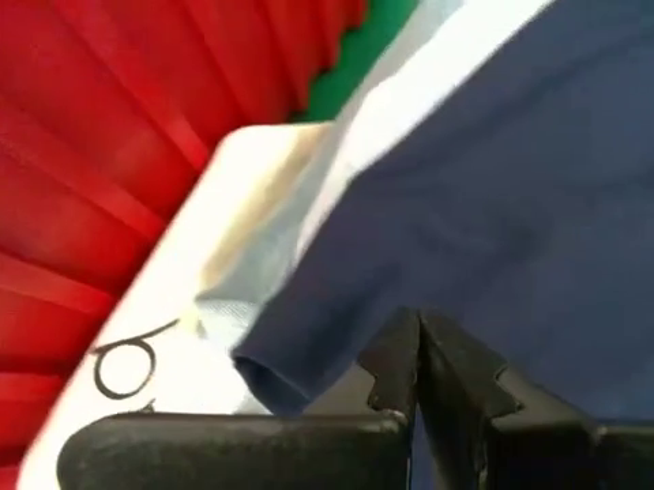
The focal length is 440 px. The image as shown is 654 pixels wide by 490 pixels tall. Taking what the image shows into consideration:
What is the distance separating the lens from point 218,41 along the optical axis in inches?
5.99

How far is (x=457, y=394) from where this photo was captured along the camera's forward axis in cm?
6.6

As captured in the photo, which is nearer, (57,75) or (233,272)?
(57,75)

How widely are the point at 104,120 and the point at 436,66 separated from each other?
107 mm

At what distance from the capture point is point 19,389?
139 mm

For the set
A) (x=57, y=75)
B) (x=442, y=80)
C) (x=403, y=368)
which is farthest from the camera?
(x=442, y=80)

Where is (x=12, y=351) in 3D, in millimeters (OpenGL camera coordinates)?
(-90, -31, -133)

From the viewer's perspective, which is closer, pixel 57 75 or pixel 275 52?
pixel 57 75

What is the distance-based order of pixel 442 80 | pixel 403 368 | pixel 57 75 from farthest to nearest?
pixel 442 80
pixel 57 75
pixel 403 368

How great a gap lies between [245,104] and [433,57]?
76mm

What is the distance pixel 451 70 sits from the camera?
0.498ft

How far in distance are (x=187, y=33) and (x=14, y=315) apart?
0.315 ft

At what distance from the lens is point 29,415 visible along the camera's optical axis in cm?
14.7

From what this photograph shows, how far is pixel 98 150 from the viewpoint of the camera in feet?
0.426

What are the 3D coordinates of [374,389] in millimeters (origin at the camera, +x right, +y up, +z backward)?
(7, -21, -64)

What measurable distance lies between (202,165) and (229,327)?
0.067 m

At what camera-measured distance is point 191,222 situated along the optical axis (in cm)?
15.6

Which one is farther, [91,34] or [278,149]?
[278,149]

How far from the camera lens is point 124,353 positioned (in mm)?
143

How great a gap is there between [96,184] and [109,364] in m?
0.055

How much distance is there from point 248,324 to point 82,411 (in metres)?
0.057

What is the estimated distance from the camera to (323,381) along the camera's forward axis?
0.118 m

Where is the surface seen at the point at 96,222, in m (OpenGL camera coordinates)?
(-0.070, 0.007, -0.140)
